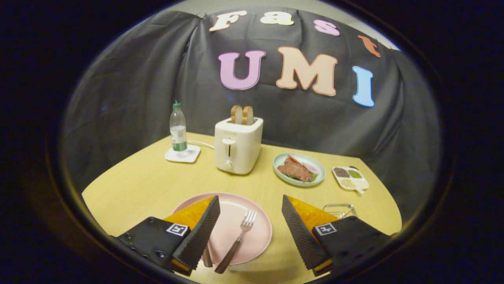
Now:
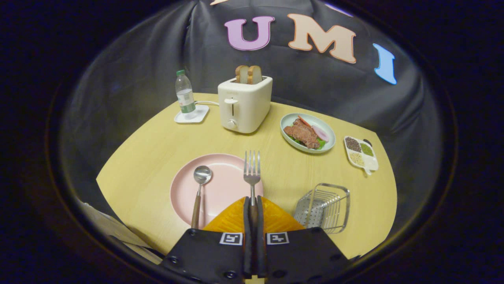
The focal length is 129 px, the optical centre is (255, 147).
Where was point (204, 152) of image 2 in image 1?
[201, 191]
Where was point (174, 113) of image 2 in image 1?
[164, 150]
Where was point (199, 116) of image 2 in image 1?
[191, 156]
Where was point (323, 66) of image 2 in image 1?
[307, 102]
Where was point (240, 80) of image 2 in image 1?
[235, 120]
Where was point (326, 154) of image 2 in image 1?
[319, 185]
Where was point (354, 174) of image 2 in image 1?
[349, 196]
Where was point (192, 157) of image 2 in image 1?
[189, 195]
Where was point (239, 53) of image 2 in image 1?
[229, 93]
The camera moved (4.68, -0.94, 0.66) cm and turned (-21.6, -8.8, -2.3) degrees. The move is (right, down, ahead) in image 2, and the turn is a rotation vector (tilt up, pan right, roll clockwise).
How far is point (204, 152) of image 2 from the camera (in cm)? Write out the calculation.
In image 1: (201, 191)
Lens distortion: too large to triangulate
Depth by eye ≈ 35.2 cm
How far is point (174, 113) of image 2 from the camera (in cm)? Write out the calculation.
In image 1: (164, 150)
Lens distortion: too large to triangulate
Depth by eye ≈ 49.4 cm
